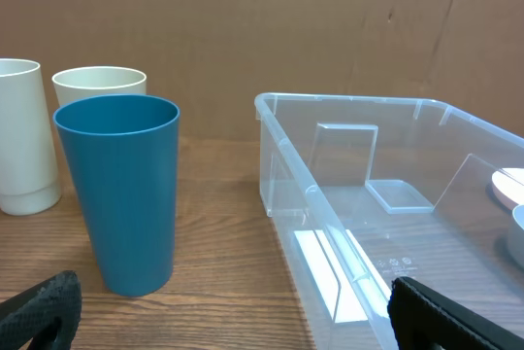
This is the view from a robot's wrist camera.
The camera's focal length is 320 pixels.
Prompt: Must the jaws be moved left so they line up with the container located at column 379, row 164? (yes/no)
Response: no

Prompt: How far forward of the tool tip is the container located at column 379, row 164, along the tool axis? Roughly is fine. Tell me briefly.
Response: About 347 mm.

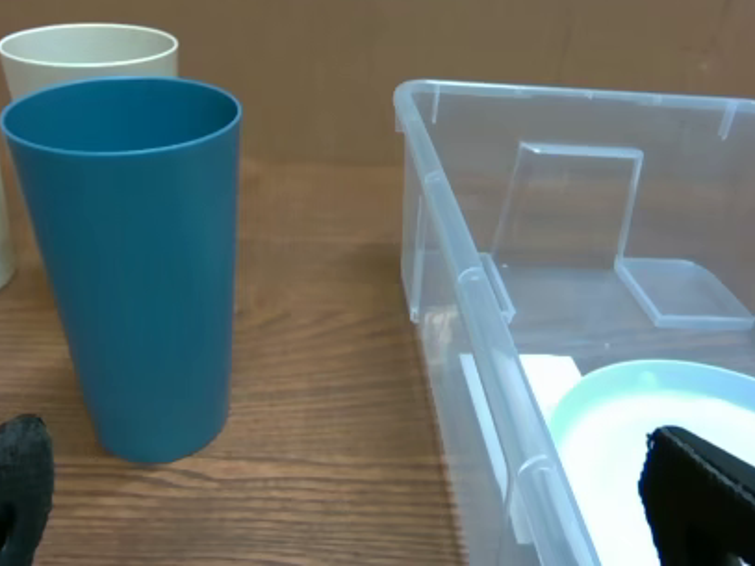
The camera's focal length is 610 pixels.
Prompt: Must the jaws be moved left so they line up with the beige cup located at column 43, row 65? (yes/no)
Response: yes

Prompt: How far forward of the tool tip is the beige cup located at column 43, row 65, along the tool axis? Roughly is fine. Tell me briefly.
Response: About 217 mm.

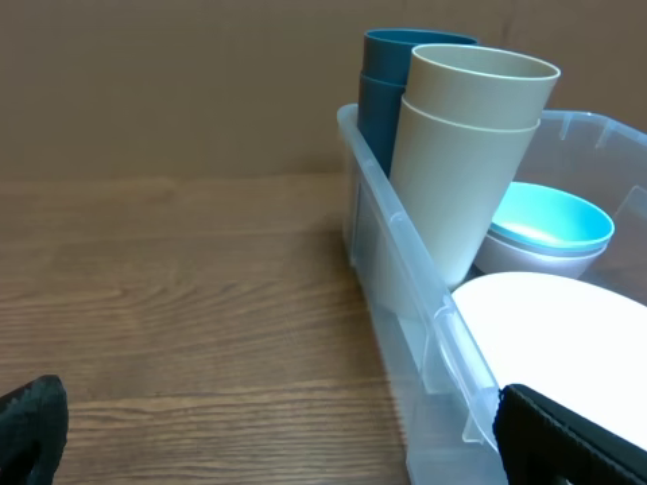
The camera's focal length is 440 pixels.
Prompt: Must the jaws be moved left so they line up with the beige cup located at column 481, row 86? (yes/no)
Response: no

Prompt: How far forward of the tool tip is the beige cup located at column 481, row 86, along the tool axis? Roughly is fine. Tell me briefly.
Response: About 193 mm.

